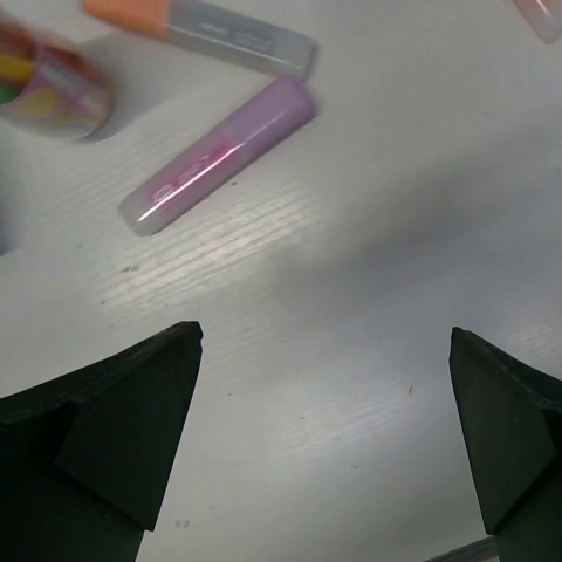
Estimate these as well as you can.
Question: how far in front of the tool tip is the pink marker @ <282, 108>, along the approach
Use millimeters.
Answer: 137 millimeters from the fingertips.

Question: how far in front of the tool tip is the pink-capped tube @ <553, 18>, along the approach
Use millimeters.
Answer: 184 millimeters from the fingertips.

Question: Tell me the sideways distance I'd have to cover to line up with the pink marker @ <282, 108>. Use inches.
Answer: Best guess: 1.0 inches left.

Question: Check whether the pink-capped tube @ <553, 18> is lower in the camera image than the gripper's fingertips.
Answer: No.

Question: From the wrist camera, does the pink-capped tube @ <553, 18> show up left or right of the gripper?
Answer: I'd say right.

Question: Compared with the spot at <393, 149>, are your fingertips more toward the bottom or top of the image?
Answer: The fingertips are nearer the bottom of the image than the spot at <393, 149>.

